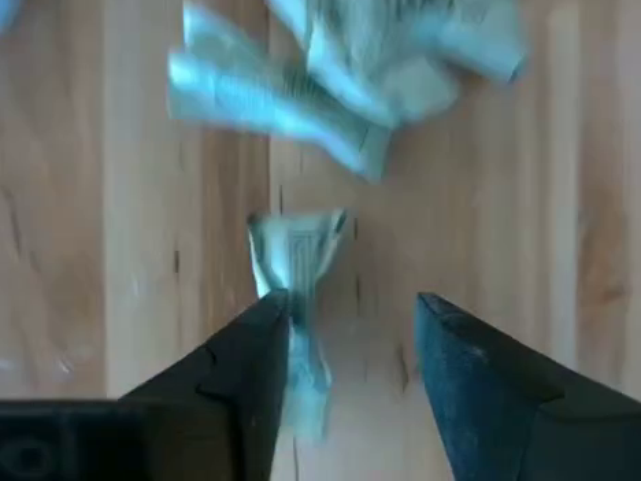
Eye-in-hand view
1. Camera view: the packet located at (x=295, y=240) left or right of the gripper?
Left
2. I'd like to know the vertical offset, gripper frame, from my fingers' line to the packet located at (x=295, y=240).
1.7 cm up
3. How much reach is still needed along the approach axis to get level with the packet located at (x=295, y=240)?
0.7 cm
